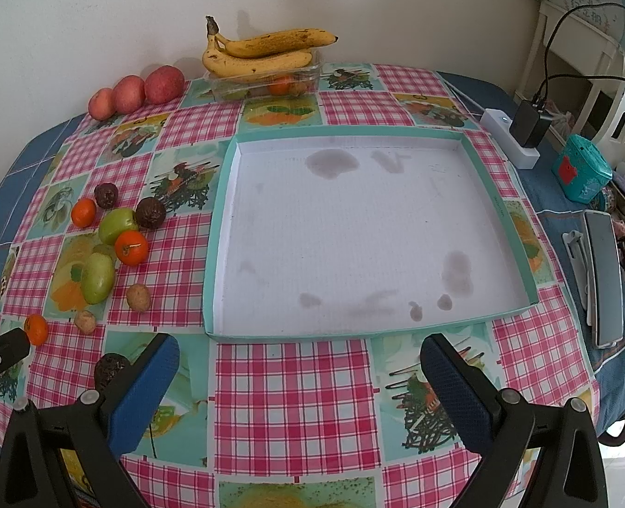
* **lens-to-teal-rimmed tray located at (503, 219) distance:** 25.2 centimetres
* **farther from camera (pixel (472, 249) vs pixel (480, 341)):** pixel (472, 249)
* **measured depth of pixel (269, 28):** 40.8 centimetres
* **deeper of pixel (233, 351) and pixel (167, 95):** pixel (167, 95)
